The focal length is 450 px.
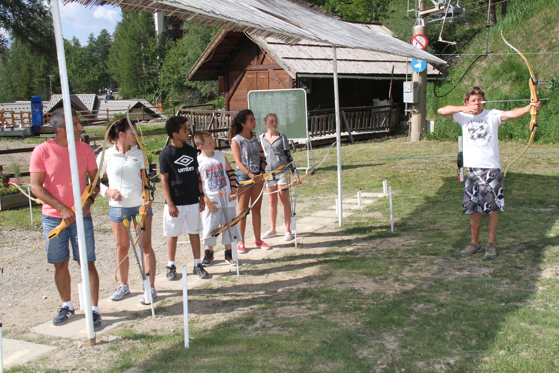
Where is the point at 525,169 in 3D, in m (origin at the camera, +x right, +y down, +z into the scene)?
(5.39, -0.36, 9.90)

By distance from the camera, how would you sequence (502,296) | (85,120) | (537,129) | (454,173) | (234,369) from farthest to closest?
(85,120)
(537,129)
(454,173)
(502,296)
(234,369)

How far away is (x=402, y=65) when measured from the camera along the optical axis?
21.3 m

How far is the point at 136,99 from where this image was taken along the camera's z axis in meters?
47.0

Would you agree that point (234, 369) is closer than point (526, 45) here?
Yes

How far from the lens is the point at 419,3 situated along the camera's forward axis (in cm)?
1524

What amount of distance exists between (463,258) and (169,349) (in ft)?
11.0

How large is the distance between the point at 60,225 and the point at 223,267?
2.06 meters

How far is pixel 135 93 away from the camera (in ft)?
232

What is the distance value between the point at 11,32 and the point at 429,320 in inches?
744

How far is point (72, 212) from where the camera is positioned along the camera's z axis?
3.67 metres

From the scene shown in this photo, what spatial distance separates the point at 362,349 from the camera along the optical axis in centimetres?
319

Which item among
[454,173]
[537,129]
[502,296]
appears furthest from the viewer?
[537,129]

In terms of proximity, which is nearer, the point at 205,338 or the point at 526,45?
the point at 205,338

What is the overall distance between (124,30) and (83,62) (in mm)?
11616

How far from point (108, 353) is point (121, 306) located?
96cm

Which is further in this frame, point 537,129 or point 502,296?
point 537,129

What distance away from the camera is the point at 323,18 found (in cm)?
793

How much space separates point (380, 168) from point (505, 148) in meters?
4.30

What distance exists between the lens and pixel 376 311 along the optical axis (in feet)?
12.5

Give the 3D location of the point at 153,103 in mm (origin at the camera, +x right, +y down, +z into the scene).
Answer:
(-16273, -10674, 58339)

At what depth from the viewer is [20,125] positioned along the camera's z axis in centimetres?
3108

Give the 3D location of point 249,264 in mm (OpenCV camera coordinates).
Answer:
(-354, 915, 5289)
